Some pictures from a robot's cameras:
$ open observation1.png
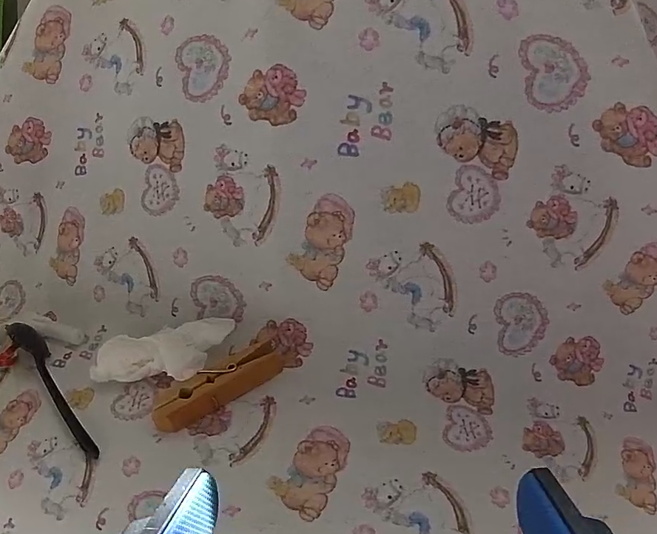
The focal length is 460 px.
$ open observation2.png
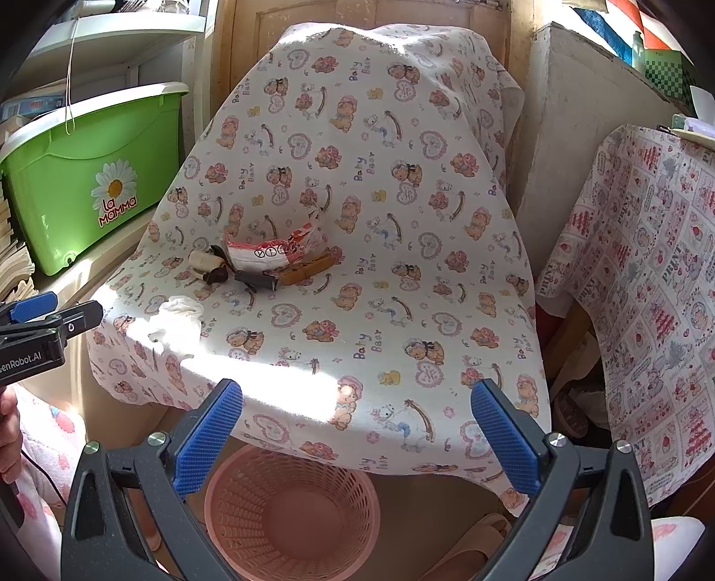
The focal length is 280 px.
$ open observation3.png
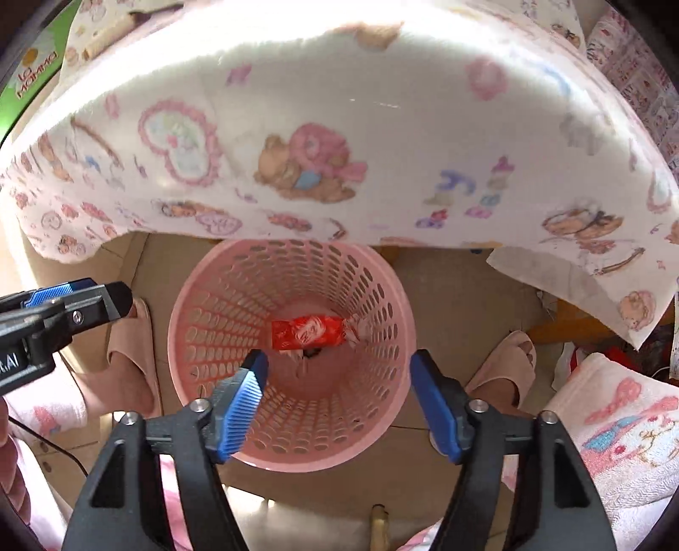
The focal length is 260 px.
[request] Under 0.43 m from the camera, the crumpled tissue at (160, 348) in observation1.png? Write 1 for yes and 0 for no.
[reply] 1
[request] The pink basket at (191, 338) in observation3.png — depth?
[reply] 0.248 m
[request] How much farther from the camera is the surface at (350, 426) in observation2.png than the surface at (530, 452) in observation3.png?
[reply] 0.133 m
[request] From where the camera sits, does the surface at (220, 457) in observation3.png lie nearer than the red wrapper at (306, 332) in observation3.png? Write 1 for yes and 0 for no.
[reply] 1
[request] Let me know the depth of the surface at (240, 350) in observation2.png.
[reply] 0.232 m
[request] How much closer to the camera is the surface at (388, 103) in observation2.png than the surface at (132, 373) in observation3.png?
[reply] 0.093 m
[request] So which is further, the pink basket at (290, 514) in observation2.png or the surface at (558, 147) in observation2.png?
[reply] The pink basket at (290, 514) in observation2.png
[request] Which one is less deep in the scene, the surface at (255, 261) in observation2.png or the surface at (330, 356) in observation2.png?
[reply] The surface at (330, 356) in observation2.png
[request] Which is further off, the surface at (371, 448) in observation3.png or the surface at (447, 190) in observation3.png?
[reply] The surface at (371, 448) in observation3.png
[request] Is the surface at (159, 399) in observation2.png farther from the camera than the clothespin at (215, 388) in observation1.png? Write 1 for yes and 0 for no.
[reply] 1
